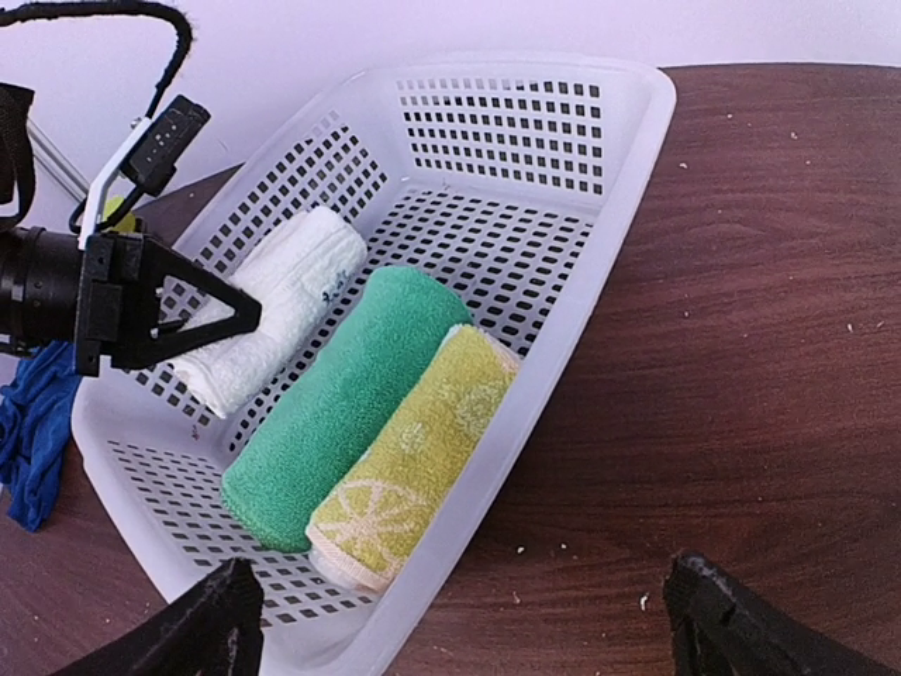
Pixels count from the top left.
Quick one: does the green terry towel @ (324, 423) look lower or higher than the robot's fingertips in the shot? higher
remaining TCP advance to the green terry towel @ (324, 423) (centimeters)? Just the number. 11.1
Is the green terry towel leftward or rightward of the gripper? left
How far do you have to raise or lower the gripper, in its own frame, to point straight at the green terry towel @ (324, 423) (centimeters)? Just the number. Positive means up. -3.2
